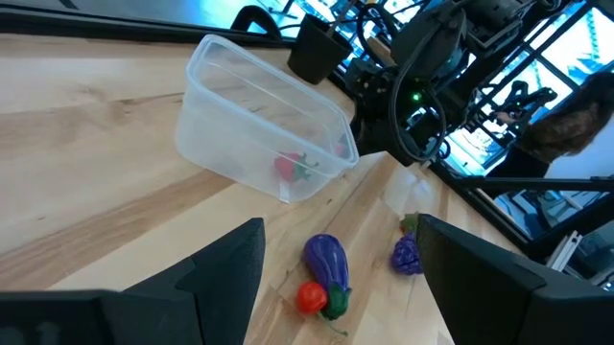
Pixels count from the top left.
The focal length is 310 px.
is it lined up with the strawberry at x=292, y=167 within 0.02 m or not
no
Tell me the along-axis distance from the gripper's tips to the tupperware at x=264, y=134. (in metres) Leave out the unit.
0.156
What's the z-distance of the eggplant at x=327, y=263 from the camera? (in metres) Leave out the unit.
0.273
From where this photo was taken, how far away is the strawberry at x=292, y=167? (in metres) Leave out the unit.
0.289
In the eye-in-hand camera, how far vertically is the eggplant at x=327, y=263 from the gripper's approach line? (in metres)
down 0.110
What lateral offset separates the tupperware at x=264, y=134 from the gripper's fingertips? (in metres)
left 0.048
